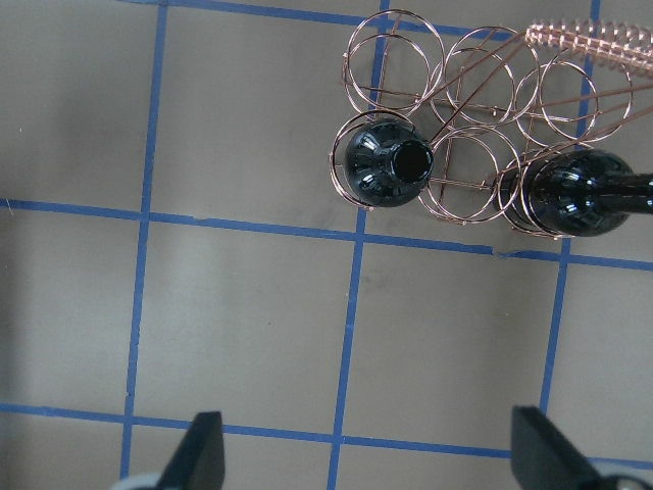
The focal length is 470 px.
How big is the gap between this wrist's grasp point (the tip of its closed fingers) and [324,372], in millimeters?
400

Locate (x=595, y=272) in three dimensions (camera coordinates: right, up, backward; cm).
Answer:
(30.4, -3.5, -54.5)

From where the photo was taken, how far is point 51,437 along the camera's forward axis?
21.65 inches

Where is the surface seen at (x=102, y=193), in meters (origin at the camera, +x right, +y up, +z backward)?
(-0.259, 0.055, -0.530)

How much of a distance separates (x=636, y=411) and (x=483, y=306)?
0.23m

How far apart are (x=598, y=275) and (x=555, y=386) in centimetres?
13.9

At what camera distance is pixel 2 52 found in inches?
20.34

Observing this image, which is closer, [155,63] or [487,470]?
[155,63]

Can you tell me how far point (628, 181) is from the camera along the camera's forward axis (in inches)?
12.83

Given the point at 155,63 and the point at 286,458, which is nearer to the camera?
the point at 155,63

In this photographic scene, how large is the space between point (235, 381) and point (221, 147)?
0.27 m

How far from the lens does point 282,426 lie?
1.812ft

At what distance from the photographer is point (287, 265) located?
1.769 feet

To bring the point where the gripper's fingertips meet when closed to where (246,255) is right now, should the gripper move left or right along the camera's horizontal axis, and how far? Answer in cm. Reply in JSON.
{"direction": "left", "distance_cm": 10.9}

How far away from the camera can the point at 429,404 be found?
55.3cm

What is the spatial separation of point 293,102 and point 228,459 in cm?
42.0

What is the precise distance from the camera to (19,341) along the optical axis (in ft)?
1.78

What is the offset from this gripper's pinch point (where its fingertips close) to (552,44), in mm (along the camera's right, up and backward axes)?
(92, 153, -61)

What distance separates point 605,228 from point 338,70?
0.32 m

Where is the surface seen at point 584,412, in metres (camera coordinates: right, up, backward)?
(0.298, -0.202, -0.556)

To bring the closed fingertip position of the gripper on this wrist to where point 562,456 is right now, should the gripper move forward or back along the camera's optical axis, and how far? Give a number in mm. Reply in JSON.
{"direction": "back", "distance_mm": 45}

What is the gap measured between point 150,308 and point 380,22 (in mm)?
413

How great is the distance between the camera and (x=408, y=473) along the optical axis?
1.833 feet

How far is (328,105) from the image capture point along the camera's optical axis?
0.53m

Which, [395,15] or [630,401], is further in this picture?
[630,401]
